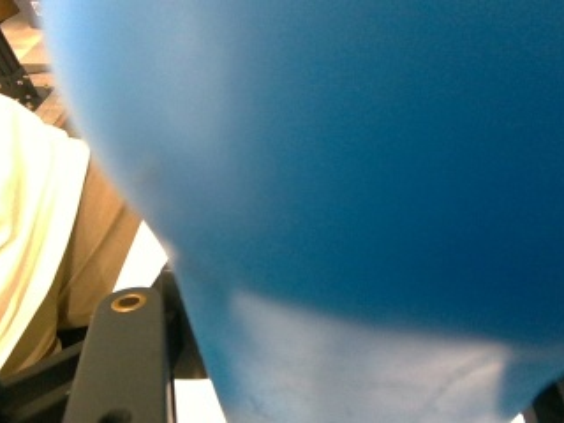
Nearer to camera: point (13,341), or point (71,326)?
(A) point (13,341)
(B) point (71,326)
(A) point (13,341)
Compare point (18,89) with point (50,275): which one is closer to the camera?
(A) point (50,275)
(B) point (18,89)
(A) point (50,275)
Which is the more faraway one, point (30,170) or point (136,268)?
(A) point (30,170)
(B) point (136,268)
(A) point (30,170)
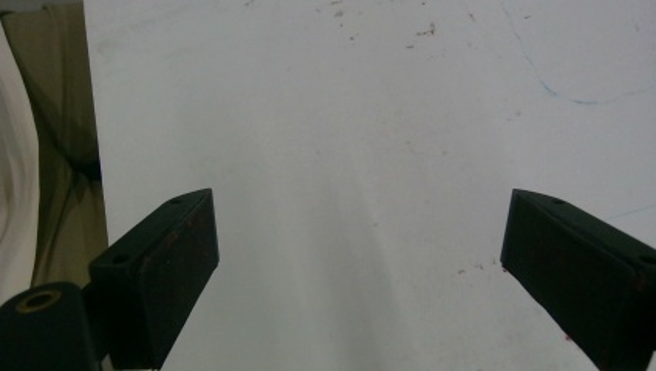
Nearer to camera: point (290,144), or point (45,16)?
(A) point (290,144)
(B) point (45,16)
(A) point (290,144)
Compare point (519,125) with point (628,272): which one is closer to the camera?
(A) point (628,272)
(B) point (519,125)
(A) point (628,272)
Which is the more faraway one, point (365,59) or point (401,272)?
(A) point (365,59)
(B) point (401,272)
(A) point (365,59)
